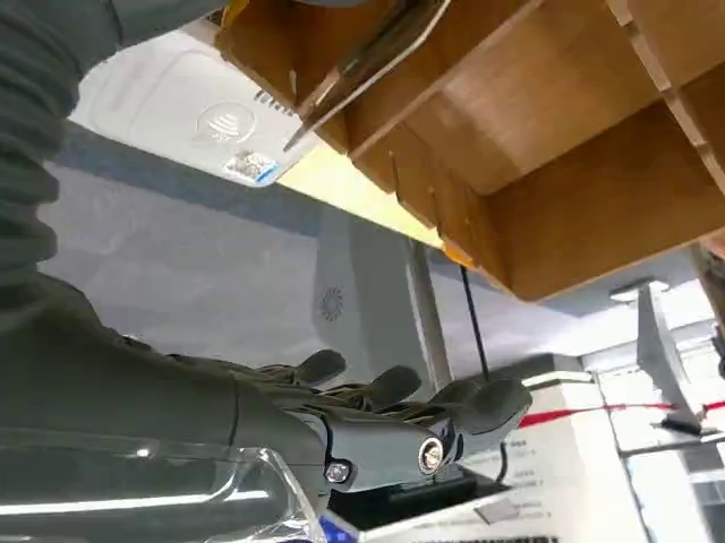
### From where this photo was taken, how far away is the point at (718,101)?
0.183 metres

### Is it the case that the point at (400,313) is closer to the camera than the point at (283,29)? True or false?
false

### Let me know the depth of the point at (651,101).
0.200 metres

